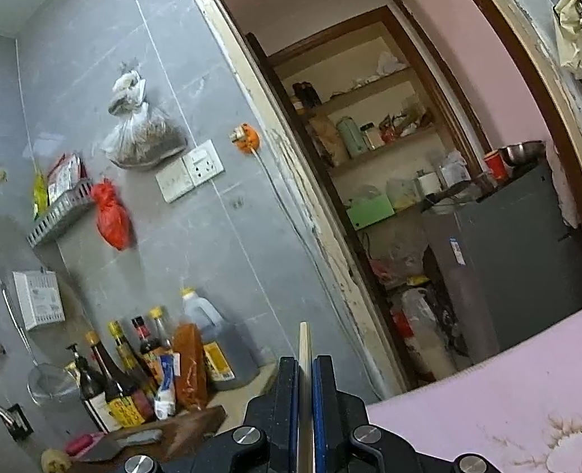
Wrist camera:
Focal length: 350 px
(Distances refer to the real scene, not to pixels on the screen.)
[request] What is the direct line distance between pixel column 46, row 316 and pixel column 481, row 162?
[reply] 81.0 in
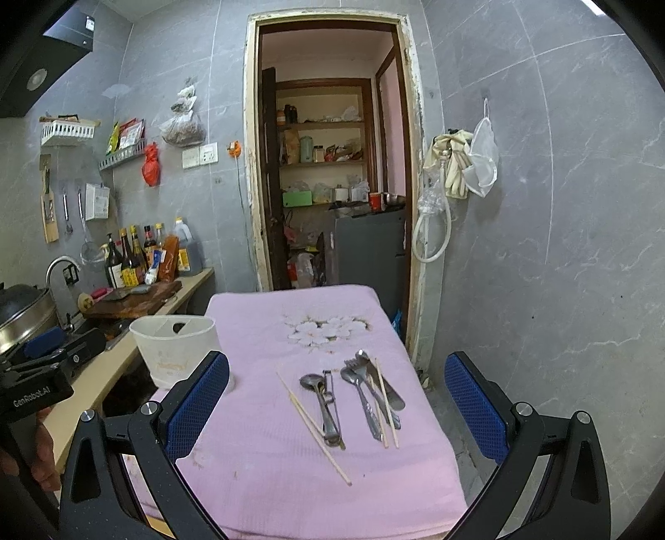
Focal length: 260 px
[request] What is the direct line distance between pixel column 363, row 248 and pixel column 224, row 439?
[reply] 51.1 in
